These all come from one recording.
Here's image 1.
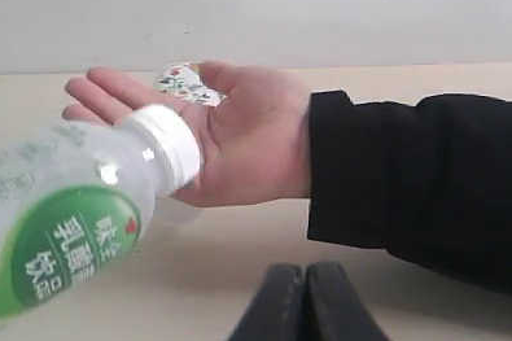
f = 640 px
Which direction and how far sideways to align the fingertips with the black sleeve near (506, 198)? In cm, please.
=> 10.5 centimetres to the right
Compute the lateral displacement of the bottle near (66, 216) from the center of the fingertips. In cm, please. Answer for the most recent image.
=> 7.9 centimetres to the left
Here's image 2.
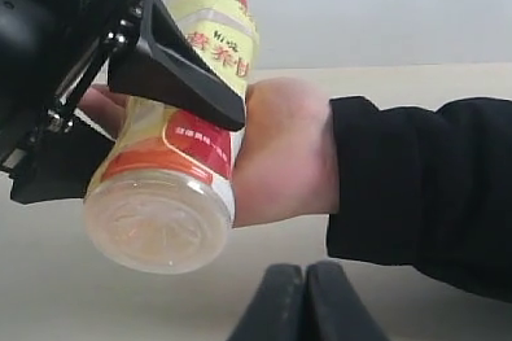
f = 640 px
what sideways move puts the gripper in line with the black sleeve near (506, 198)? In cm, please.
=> 10.4 centimetres to the right
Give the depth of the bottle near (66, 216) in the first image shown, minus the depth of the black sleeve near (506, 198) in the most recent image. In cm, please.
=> -9.6 centimetres
